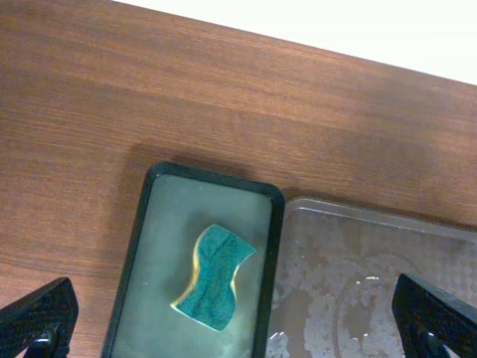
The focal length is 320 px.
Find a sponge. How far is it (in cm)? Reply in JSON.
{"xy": [207, 302], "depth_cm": 39.0}
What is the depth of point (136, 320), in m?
0.396
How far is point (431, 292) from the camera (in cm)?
7.9
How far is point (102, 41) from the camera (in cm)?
48.9
